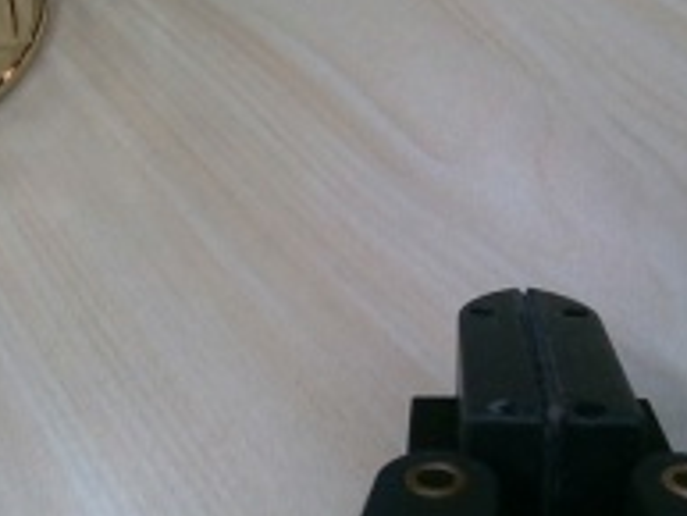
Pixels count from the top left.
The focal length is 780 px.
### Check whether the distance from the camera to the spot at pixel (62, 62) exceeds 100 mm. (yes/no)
yes

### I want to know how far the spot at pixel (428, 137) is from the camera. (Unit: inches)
6.3 in

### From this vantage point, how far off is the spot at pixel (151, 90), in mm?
187 mm

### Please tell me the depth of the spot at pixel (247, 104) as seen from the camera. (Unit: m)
0.178 m

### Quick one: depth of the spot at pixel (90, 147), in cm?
18.3 cm

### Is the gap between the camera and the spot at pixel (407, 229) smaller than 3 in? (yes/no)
no

